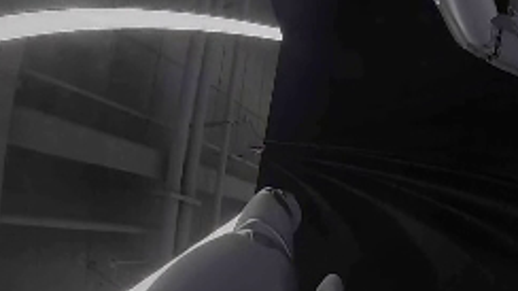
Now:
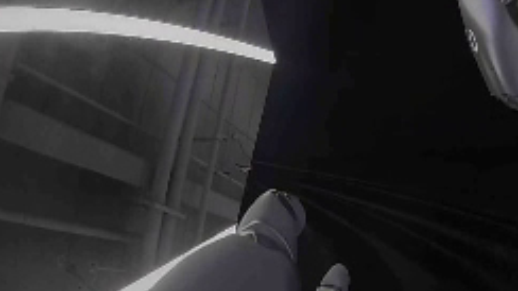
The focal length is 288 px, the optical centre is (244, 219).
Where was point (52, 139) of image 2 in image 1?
[63, 139]
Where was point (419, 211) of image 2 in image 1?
[437, 179]
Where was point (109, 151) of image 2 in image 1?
[121, 146]
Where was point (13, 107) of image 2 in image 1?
[23, 113]
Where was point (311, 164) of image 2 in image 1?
[324, 139]
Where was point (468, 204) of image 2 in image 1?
[486, 169]
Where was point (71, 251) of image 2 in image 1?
[90, 248]
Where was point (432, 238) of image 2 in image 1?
[451, 206]
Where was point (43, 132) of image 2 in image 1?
[54, 134]
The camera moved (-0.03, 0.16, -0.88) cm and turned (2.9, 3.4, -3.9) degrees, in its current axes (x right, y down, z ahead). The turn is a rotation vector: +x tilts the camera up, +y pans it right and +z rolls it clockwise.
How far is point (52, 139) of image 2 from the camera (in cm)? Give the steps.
Match in image 1: (63, 139)
Lens distortion: too large to triangulate
Depth: about 185.7 cm
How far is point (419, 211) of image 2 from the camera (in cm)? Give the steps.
Match in image 1: (437, 179)
Lens distortion: too large to triangulate
Depth: about 106.4 cm
